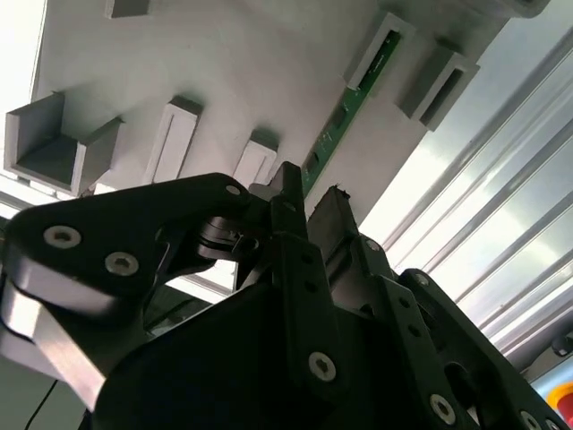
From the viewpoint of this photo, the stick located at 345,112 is 183 mm away.
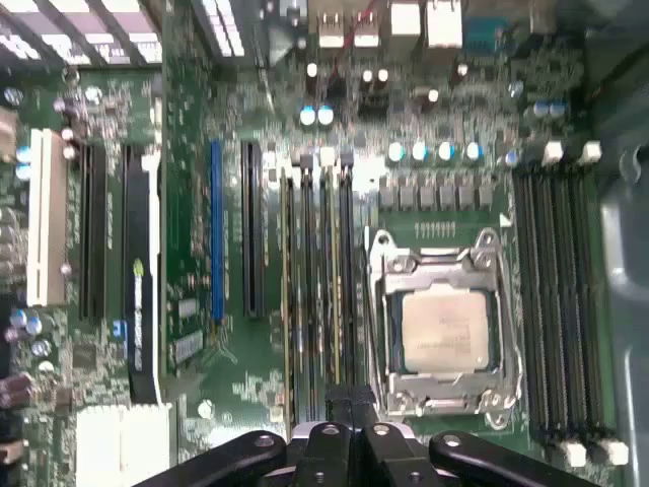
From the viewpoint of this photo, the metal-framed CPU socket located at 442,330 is 201 mm away.
